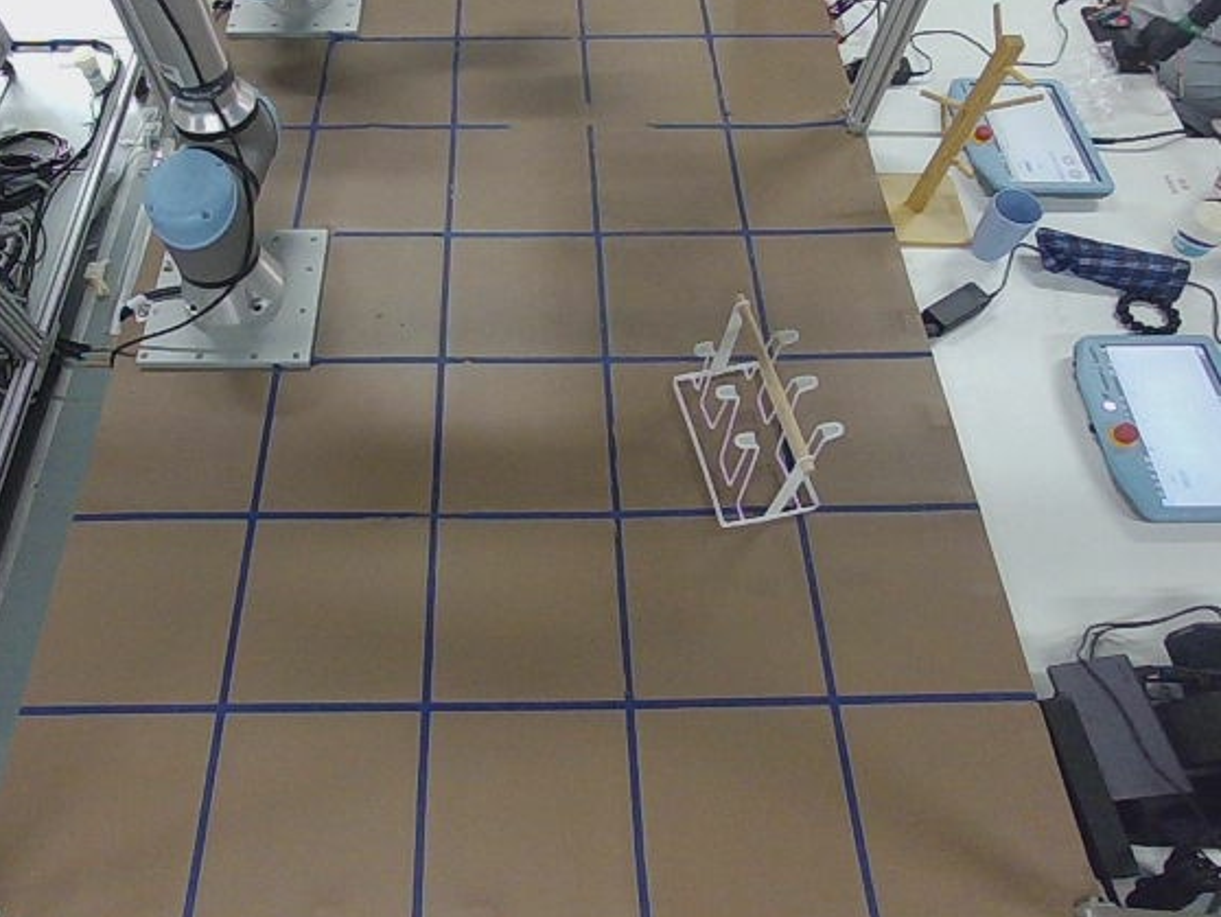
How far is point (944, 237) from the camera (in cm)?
138.0
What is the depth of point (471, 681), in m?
0.958
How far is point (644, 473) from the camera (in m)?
1.091
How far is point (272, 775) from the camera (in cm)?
91.1
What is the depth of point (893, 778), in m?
0.903
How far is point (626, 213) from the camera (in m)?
1.316
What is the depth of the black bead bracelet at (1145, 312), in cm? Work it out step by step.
Real size ≈ 9.5 cm
Opposite edges: (1114, 312), (1176, 312)
Size in the image = 1176 - 1114 = 62 px
Focal length ≈ 810 px
Depth = focal length · real size / size in the image = 810 · 9.5 / 62 = 124.1 cm
